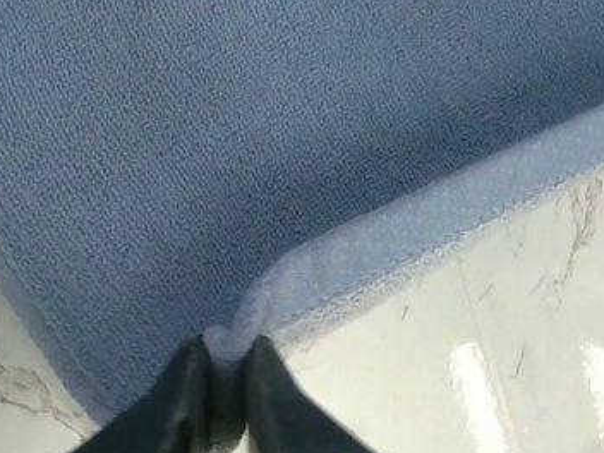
camera depth of the point at (223,96):
0.18 m
the point at (560,424) distance from lens:
0.28 m
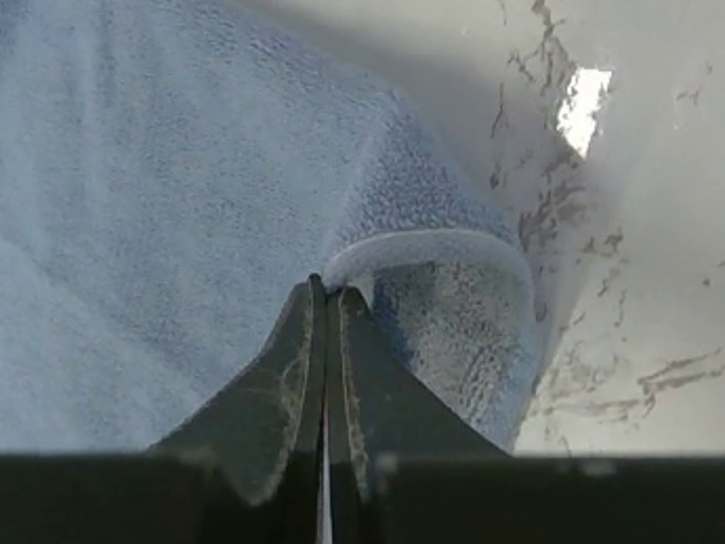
camera depth of the point at (639,301):
0.16 m
the point at (112,423) distance from lens:
0.26 m
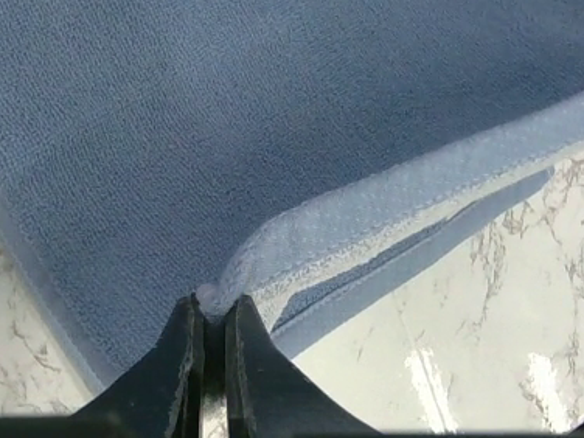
camera depth of the point at (564,39):
0.27 m
the point at (553,210) distance from lens:
0.33 m
